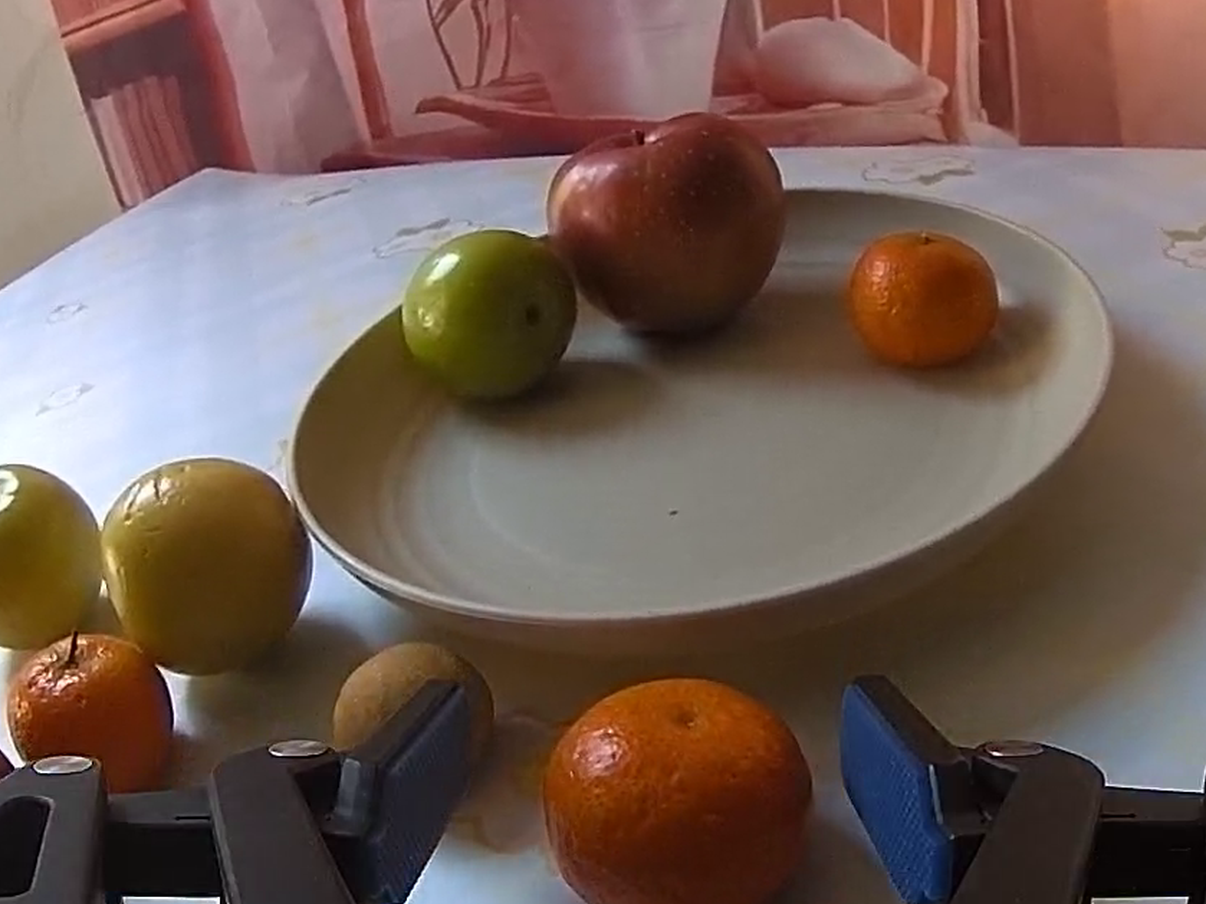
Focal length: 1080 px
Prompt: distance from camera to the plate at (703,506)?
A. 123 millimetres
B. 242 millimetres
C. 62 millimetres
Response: B. 242 millimetres

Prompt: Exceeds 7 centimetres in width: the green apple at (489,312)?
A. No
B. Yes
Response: A. No

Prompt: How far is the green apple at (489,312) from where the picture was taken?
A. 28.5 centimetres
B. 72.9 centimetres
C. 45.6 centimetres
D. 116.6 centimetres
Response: A. 28.5 centimetres

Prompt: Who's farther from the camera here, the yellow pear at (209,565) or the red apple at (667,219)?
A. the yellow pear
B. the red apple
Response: B. the red apple

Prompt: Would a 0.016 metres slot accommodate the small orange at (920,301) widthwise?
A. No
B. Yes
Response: A. No

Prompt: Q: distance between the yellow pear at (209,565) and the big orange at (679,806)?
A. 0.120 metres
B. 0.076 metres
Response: A. 0.120 metres

